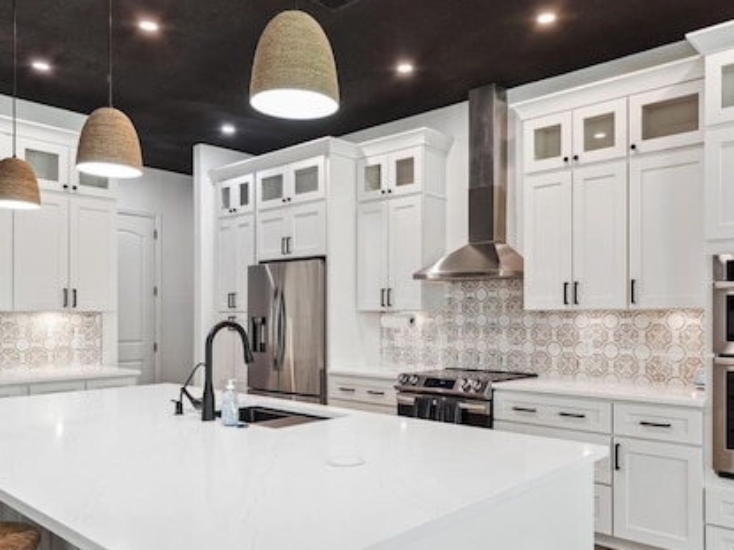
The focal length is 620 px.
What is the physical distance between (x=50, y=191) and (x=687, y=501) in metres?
4.63

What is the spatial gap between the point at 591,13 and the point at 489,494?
2851 mm

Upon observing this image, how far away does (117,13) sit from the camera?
3382mm

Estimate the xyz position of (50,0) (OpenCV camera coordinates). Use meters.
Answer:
(-1.59, -1.37, 3.25)

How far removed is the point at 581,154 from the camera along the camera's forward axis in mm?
3823

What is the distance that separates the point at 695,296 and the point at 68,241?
4.29m

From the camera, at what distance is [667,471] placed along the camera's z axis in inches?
123

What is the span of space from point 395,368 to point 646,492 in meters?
2.20

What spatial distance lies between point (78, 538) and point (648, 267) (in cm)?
324

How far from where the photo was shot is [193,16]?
3.41m

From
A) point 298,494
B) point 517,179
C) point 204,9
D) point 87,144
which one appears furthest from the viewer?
point 517,179

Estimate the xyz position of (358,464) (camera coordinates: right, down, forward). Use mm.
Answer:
(-24, 514, 1659)

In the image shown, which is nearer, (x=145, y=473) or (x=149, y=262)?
(x=145, y=473)

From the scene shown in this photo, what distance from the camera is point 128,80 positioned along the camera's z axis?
437cm

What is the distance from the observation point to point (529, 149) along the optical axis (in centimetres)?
408

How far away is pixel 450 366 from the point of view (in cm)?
465

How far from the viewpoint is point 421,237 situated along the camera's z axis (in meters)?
4.58

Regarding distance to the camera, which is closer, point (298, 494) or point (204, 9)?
point (298, 494)

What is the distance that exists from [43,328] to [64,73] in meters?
1.93

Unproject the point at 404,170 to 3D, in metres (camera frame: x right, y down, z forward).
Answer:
(0.28, -0.78, 4.74)

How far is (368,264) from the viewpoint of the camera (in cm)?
496

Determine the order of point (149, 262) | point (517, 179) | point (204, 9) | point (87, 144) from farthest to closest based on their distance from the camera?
point (149, 262) > point (517, 179) > point (204, 9) > point (87, 144)

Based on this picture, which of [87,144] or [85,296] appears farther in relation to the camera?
[85,296]
